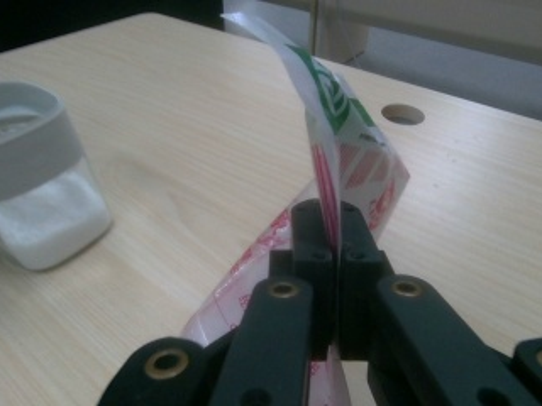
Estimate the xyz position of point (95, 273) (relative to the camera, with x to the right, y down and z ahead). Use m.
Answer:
(-0.123, 0.050, 0.265)

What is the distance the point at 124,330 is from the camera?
0.763 feet

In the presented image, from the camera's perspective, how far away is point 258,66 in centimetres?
52.1

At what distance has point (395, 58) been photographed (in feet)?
6.836

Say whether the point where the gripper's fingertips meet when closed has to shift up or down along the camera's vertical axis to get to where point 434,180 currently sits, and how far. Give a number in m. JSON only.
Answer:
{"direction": "up", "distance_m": 0.028}

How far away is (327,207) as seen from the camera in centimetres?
9.3

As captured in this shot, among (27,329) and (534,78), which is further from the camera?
(534,78)

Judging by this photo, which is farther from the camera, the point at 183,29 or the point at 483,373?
the point at 183,29

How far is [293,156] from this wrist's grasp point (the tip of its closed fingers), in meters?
0.257

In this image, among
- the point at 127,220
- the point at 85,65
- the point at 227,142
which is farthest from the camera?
the point at 85,65

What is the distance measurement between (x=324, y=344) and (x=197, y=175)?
283 mm

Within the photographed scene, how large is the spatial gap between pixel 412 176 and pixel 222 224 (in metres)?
0.181

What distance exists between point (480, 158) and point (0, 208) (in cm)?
40.0

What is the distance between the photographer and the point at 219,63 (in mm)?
530

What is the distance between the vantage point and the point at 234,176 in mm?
342

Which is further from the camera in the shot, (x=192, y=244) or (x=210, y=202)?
(x=210, y=202)

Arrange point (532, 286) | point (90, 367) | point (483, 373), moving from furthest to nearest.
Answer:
point (532, 286) > point (90, 367) > point (483, 373)

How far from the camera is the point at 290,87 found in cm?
47.3

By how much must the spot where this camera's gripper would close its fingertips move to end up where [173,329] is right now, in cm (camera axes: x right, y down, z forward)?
(-7.4, 7.2, 12.0)

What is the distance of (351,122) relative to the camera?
117 mm

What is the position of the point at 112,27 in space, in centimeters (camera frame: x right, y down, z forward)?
(-26.9, -29.9, 63.7)

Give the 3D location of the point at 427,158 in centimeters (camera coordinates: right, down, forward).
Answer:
(15.6, -4.5, 36.0)

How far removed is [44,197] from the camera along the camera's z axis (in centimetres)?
24.2

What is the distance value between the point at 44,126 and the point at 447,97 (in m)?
0.437

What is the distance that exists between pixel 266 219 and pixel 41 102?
178 millimetres

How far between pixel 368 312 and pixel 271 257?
0.086 ft

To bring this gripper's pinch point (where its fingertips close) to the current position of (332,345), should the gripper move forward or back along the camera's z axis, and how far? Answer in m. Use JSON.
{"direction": "back", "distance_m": 0.033}
